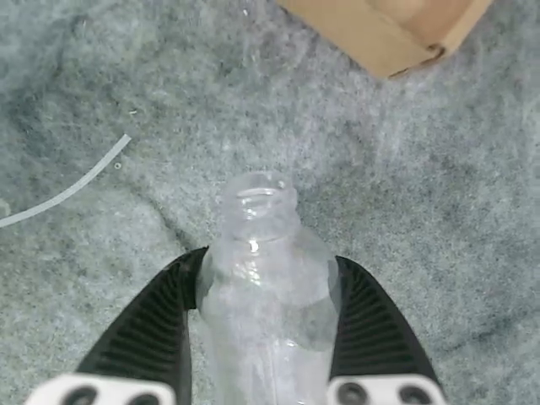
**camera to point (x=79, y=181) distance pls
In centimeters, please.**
Estimated at 16.6 cm.

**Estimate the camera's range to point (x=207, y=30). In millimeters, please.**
Approximately 156 mm.

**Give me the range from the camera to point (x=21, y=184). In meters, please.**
It's roughly 0.166 m from the lens.

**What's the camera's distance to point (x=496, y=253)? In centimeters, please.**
I'd estimate 18.2 cm.

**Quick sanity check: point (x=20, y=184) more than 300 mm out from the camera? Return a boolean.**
False

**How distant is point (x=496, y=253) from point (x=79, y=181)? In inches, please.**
Just about 7.6 in.

